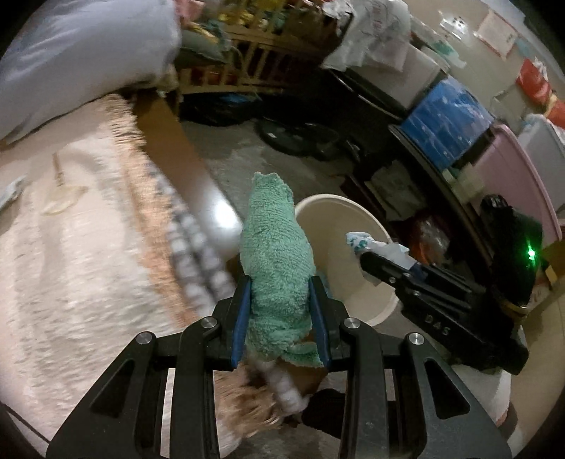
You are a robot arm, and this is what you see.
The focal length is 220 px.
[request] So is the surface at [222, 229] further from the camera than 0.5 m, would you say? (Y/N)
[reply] N
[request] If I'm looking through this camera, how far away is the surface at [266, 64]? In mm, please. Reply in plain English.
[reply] In this image, the depth of the surface at [266, 64] is roughly 821 mm.
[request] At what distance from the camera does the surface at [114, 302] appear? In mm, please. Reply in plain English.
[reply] The range from the camera to the surface at [114, 302] is 125 mm.
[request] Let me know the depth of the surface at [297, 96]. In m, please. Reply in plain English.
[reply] The surface at [297, 96] sits 1.071 m from the camera.
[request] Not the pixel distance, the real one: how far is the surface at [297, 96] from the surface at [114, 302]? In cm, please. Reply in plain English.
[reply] distance from the surface at [297, 96] to the surface at [114, 302] is roughly 127.0 cm
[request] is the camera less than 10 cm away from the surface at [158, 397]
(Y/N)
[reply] Y
